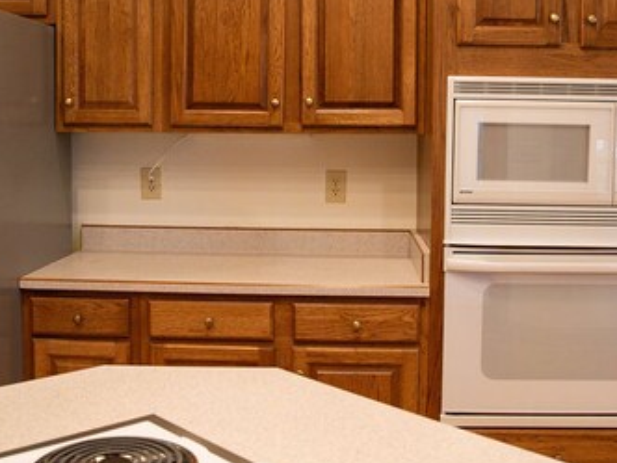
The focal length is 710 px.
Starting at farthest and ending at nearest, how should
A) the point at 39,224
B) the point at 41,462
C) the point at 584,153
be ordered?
the point at 39,224 → the point at 584,153 → the point at 41,462

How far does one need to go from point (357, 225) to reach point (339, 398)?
1752 mm

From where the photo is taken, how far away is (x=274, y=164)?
288cm

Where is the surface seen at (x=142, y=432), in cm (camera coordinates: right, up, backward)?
(-22, -27, -99)

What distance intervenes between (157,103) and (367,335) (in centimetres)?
112

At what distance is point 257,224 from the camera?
9.59ft

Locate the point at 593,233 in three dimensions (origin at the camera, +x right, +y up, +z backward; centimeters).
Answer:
(90, 0, -221)

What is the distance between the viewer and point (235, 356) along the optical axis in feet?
7.88

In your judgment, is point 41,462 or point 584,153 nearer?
point 41,462

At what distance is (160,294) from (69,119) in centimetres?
76

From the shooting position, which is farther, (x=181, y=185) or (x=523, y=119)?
(x=181, y=185)

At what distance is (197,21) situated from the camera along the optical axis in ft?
8.25

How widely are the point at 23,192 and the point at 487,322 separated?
5.27 feet

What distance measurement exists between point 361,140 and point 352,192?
21 cm

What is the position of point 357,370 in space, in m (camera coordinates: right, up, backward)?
(0.16, -0.45, -2.37)

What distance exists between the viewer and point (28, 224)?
8.21 ft

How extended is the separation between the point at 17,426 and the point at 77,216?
6.66ft

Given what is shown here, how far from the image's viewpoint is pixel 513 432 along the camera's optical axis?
2300mm

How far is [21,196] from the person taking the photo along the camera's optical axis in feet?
7.98

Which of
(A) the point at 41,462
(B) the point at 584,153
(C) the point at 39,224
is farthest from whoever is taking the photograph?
(C) the point at 39,224

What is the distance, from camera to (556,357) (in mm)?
2277

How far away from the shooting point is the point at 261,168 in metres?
2.89

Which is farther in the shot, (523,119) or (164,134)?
(164,134)
